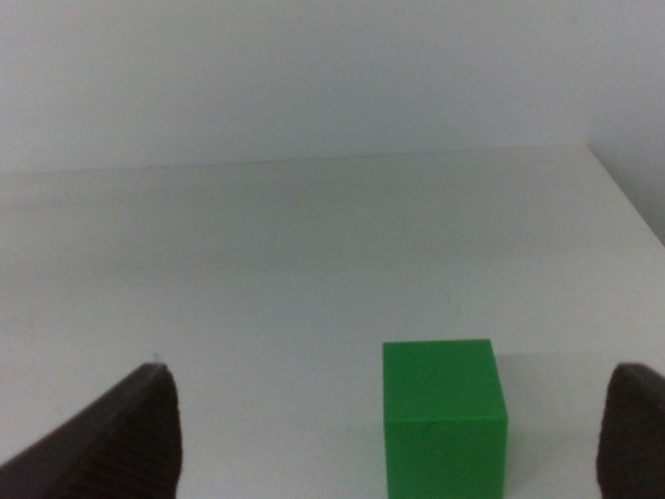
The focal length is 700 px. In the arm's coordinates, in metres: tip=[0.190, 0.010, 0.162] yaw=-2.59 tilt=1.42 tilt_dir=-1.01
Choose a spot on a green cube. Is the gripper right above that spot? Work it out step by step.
Green cube: at (445, 418)
Spot straight below the gripper: below the picture
Offset right in the picture ≈ 0.028 m
Offset up in the picture ≈ 0.125 m
Picture right, in the arm's axes = (cos(yaw), sin(yaw)) = (cos(-2.59), sin(-2.59)) = (-0.852, -0.524)
Picture up, in the arm's axes = (-sin(yaw), cos(yaw)) = (0.524, -0.852)
Move = offset right × picture right + offset up × picture up = 0.028 × (-0.852, -0.524) + 0.125 × (0.524, -0.852) = (0.042, -0.121) m
Goal = tip + move = (0.190, 0.010) + (0.042, -0.121) = (0.232, -0.111) m
Length of the move = √(0.042² + (-0.121)²) = 0.128 m
Lined up (within 0.02 m)? 0.128 ≥ 0.02, so no
